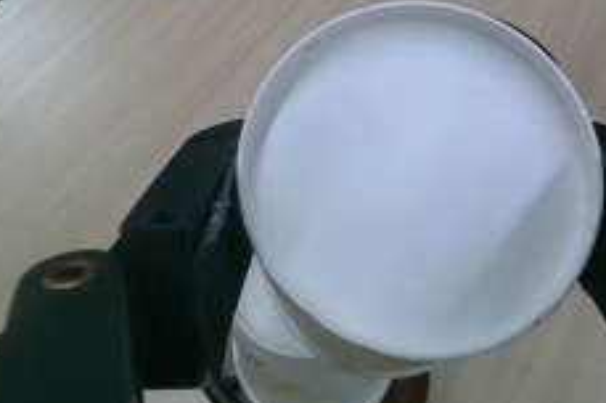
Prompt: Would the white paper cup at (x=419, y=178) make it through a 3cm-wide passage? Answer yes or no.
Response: No.

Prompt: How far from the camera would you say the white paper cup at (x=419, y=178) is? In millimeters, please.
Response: 82

